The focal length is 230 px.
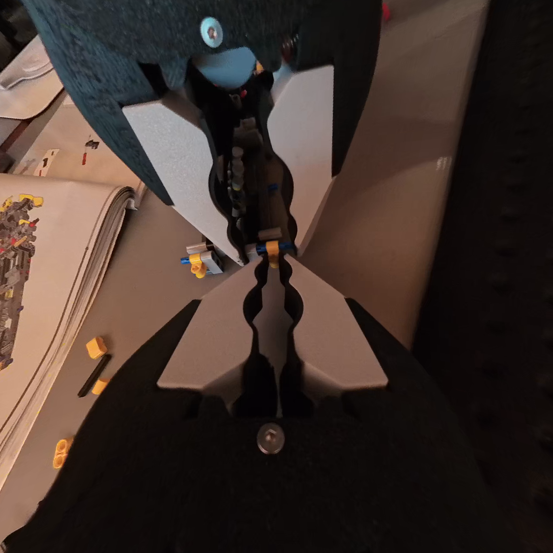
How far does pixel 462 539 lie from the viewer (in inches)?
1.48

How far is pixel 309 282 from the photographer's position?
0.106 metres

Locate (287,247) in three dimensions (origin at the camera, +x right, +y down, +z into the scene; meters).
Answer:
(0.007, -0.019, 0.151)

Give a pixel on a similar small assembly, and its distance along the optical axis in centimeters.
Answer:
[203, 261], 16.2 centimeters

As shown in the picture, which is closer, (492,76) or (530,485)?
(530,485)

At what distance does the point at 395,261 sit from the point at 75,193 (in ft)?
0.906

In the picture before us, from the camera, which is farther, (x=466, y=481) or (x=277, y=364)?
(x=277, y=364)

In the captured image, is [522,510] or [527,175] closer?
[522,510]

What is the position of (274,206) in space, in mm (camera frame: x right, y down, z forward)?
(-2, -57, 191)

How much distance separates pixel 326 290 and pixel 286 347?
0.068 meters

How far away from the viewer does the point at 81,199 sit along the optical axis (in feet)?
0.677

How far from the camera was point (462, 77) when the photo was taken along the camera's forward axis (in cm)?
19.8

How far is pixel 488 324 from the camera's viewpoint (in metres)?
0.118

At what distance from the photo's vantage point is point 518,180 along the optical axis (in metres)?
0.139

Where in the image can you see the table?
(374, 269)

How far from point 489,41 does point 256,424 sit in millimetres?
319

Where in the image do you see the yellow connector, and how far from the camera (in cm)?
(272, 247), 14.7 cm

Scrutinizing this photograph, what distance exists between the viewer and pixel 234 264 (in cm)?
18.1

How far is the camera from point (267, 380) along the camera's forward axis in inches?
5.81

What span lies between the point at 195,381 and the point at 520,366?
145 mm
